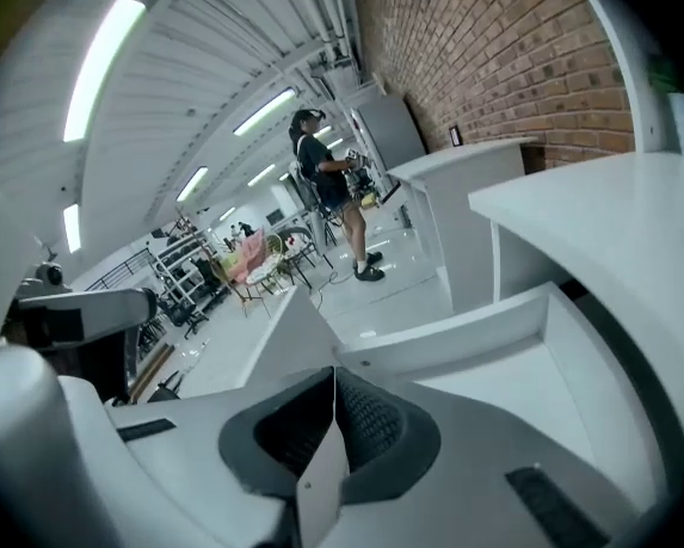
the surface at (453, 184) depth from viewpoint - 60 cm
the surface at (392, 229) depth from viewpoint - 233 cm
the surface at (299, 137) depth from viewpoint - 123 cm
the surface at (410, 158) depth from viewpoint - 172 cm
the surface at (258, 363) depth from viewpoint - 14 cm
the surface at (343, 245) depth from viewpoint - 271 cm
